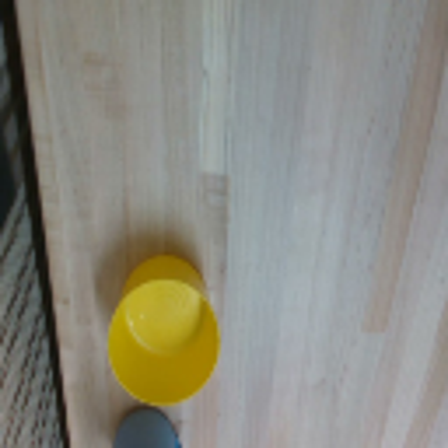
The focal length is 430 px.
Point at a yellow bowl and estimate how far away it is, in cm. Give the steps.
Position in the image: (162, 337)
Edges: (110, 330), (218, 330)
Span in pixels = 218 - 110 = 108 px
True span ≈ 11.2 cm
Depth = focal length * true span / span in pixels = 430 * 11.2 / 108 = 44.6 cm
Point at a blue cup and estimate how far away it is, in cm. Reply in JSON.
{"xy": [145, 428], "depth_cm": 51.6}
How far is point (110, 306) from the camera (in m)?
0.47
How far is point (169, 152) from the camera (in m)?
0.40
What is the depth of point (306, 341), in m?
0.53
